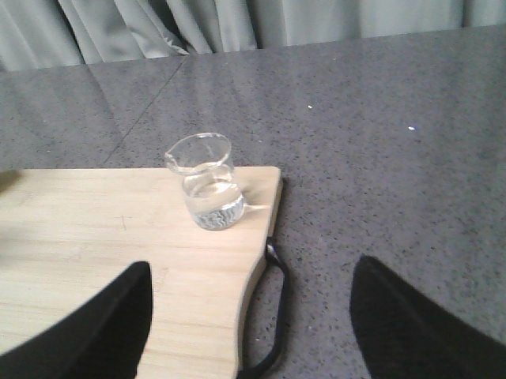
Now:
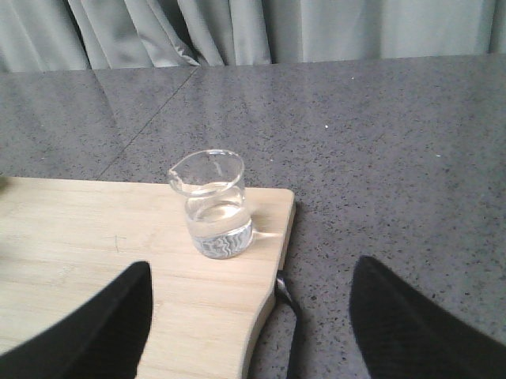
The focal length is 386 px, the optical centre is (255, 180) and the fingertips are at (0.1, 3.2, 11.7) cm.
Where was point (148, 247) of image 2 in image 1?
[152, 224]
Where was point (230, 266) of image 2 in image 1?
[225, 235]
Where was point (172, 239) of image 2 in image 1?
[173, 216]
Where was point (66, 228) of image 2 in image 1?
[77, 212]
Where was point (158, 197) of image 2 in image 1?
[158, 179]
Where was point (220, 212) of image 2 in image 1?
[213, 188]
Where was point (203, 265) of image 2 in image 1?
[201, 236]
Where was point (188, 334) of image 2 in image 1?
[191, 293]
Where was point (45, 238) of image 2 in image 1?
[59, 221]
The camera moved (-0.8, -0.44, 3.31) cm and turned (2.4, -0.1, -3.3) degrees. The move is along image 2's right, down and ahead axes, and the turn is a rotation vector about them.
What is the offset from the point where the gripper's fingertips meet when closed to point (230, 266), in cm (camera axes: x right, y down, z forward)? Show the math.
Same point in image 1: (225, 235)
Lens distortion: small
With the camera's turn undone = (225, 235) rotated by (-2.4, 0.1, 3.3) degrees = (222, 250)
Disparity in y = 250 − 266 = -16 px
Pixels from centre = 250 − 180 = 70 px
Depth = (focal length × move down − pixels from centre × move ahead) / disparity = (386 × (-0.44) − 70 × 3.31) / (-16) = (-169.84 − 231.7) / (-16) = -401.54 / (-16) = 25.1 cm
Right of the camera = (x − centre x) × depth / focal length = (230 − 255) × 25.1 / 386 = -1.6 cm
Down from the camera = (y − centre y) × depth / focal length = (266 − 180) × 25.1 / 386 = 5.6 cm
Offset = (right, down, depth) − fingertips = (-1.6, 5.6, 25.1) − (0.1, 3.2, 11.7) = (-1.7, 2.4, 13.4) cm
Between the fingers? no
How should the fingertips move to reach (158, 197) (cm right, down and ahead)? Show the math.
Same point in image 1: (158, 179)
Lens distortion: small
With the camera's turn undone = (158, 179) rotated by (-2.4, 0.1, 3.3) degrees = (158, 190)
Disparity in y = 190 − 197 = -7 px, too small to triangulate
Depth ≈ 32.9 cm
Right of the camera = (x − centre x) × depth / focal length = (158 − 255) × 32.9 / 386 = -8.3 cm
Down from the camera = (y − centre y) × depth / focal length = (197 − 180) × 32.9 / 386 = 1.4 cm
Offset = (right, down, depth) − fingertips = (-8.3, 1.4, 32.9) − (0.1, 3.2, 11.7) = (-8.4, -1.8, 21.2) cm
Between the fingers? no
